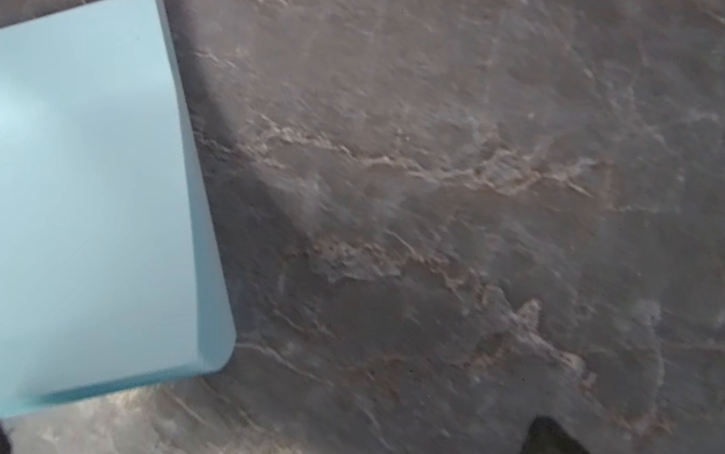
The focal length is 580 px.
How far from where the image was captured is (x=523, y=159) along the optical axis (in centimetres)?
13.9

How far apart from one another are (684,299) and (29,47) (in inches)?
6.16

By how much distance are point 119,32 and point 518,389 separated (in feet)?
0.383

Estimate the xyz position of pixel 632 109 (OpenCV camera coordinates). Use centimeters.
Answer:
(5.8, -2.6, 14.0)

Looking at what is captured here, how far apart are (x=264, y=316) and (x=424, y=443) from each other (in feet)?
0.143

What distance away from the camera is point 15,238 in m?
0.114

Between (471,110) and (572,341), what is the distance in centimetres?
5.2

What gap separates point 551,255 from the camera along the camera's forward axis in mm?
142

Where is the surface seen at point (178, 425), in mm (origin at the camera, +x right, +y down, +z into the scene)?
(-44, 42, 138)

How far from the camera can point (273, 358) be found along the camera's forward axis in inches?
5.44

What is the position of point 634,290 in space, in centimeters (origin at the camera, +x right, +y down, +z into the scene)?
(5.7, 1.1, 14.5)

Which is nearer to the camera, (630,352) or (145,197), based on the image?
(145,197)

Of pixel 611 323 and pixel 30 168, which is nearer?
pixel 30 168

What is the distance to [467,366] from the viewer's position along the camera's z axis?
0.469ft

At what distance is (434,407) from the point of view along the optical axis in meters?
0.143

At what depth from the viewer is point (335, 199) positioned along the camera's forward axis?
136mm

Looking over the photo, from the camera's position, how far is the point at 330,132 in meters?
0.134

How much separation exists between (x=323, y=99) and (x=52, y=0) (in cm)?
6.9

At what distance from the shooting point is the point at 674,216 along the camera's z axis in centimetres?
14.4

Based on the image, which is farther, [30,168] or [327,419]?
[327,419]

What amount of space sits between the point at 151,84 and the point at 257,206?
0.117ft
